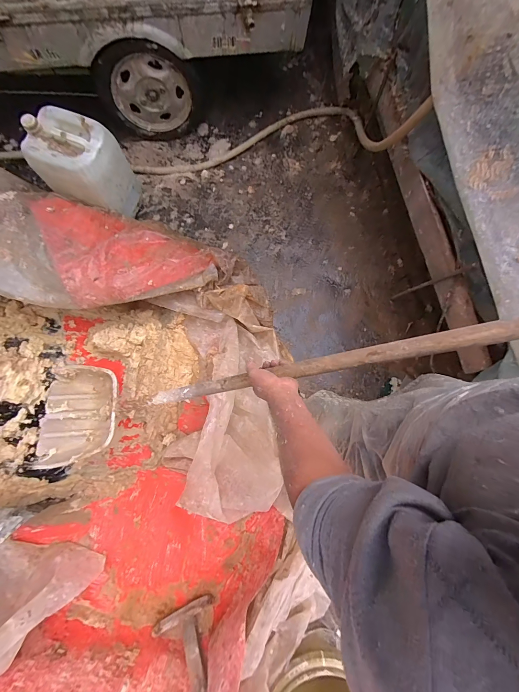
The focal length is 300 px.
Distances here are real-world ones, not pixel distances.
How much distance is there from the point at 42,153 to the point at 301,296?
110.6cm

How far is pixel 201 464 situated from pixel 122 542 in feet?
2.022

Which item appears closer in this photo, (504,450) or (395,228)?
(504,450)

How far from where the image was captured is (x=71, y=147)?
1071 millimetres

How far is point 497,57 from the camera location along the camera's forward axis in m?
0.651

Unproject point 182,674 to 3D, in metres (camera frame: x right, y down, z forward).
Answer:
(-0.272, 1.164, 1.050)

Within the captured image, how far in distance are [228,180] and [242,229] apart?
28.4cm

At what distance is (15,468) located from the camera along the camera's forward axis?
3.970ft

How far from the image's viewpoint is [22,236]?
100.7cm

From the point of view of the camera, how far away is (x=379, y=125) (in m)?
1.197

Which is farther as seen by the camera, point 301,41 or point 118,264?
point 301,41

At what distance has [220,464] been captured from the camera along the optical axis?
3.454ft

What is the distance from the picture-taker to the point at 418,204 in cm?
102.6

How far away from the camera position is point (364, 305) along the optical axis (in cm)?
137.1

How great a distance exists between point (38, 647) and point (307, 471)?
1272 millimetres

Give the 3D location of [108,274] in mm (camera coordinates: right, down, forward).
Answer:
(-535, -253, 1054)

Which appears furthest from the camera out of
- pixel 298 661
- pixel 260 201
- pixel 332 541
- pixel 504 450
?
pixel 260 201

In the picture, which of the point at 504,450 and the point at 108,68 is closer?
the point at 504,450

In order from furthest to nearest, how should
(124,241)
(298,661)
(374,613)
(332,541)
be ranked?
(124,241)
(298,661)
(332,541)
(374,613)

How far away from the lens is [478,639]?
4.28 inches

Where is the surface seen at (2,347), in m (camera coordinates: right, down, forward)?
(-1.103, 0.007, 1.274)

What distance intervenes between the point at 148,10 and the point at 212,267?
0.891 m

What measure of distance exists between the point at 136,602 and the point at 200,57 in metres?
2.168
